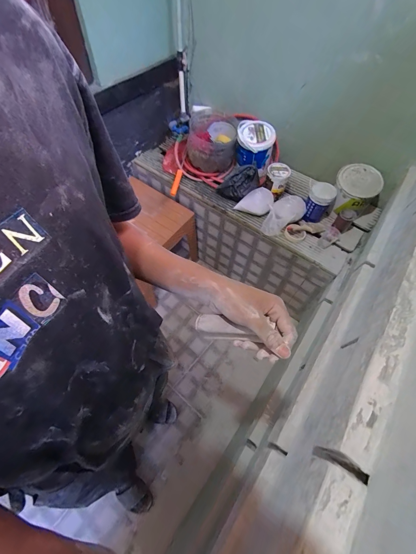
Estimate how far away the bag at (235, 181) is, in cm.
125.1
